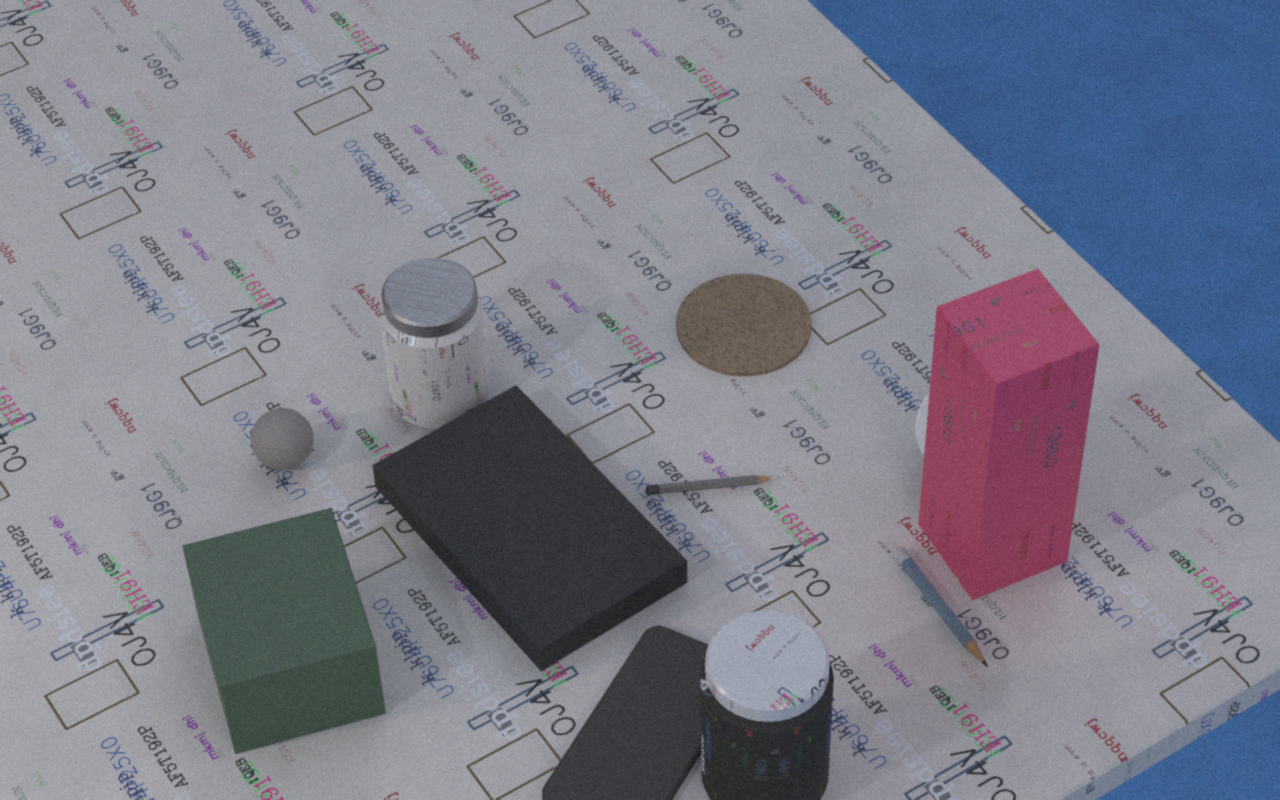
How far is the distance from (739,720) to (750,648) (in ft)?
0.144

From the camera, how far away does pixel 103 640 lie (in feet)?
6.117

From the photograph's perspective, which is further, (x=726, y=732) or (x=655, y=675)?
(x=655, y=675)

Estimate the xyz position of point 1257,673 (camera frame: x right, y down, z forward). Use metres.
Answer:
(0.396, 0.175, 1.829)

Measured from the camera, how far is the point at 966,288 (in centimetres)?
206.0

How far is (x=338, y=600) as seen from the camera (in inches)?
70.44

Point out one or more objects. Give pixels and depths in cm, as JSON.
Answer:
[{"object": "jar", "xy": [434, 341], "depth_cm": 191.1}, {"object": "pencil", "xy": [938, 603], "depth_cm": 186.0}]

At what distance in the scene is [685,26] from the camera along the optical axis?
2.255 m

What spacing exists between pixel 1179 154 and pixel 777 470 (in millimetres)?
1411

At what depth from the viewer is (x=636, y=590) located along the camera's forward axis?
6.077 ft

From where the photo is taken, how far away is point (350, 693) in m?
1.793

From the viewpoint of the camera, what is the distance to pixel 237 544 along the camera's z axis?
71.68 inches

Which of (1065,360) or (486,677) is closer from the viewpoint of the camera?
(1065,360)

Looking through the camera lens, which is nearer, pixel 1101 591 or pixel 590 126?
pixel 1101 591

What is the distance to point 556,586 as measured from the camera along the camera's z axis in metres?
1.855

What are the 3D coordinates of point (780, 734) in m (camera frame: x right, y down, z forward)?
(0.083, 0.197, 1.681)

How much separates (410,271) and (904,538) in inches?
14.91

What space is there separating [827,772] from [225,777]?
37.8 cm
